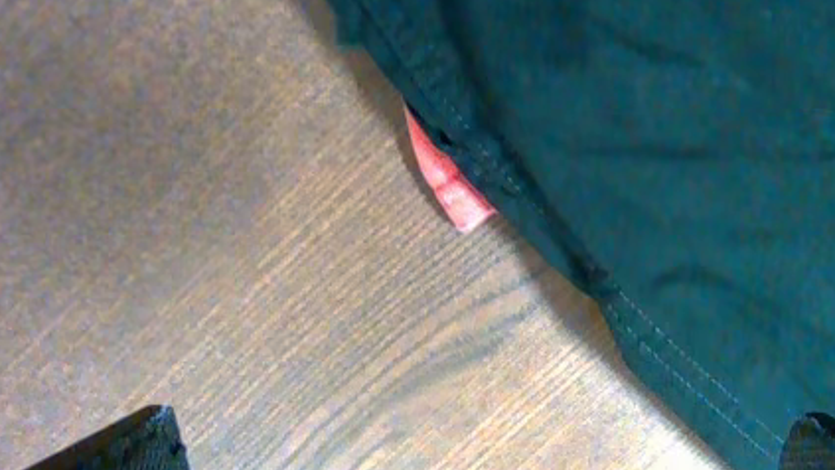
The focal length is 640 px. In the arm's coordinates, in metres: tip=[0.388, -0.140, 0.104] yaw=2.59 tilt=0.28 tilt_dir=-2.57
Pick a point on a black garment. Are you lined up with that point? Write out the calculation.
Black garment: pixel (753, 62)
Where the gripper would land: (440, 255)
Gap right in the picture ≈ 0.100 m
Gap up in the picture ≈ 0.061 m
Picture right, in the arm's axes = (cos(yaw), sin(yaw)) = (cos(2.59), sin(2.59)) = (-0.852, 0.524)
Picture up, in the arm's axes = (-sin(yaw), cos(yaw)) = (-0.524, -0.852)
Move = gap right × picture right + gap up × picture up = 0.100 × (-0.852, 0.524) + 0.061 × (-0.524, -0.852) = (-0.117, 0.000) m
Target = tip + move = (0.388, -0.140) + (-0.117, 0.000) = (0.271, -0.140) m
Length of the move = √((-0.117)² + 0.000²) = 0.117 m
Lined up (within 0.02 m)? 0.117 ≥ 0.02, so no
